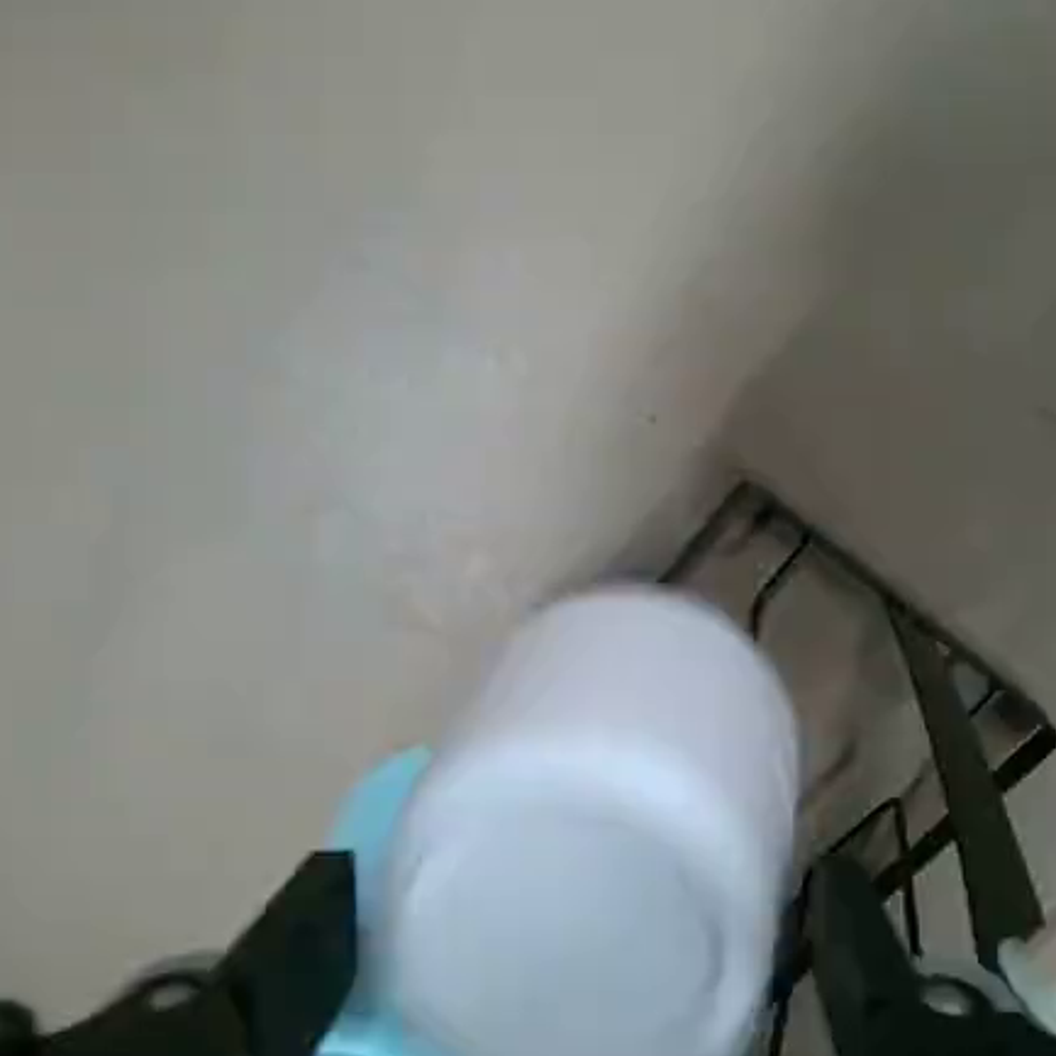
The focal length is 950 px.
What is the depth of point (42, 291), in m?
0.31
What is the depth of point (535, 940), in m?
0.15
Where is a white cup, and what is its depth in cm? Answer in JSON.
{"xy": [596, 842], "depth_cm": 15.0}
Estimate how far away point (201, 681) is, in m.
0.34
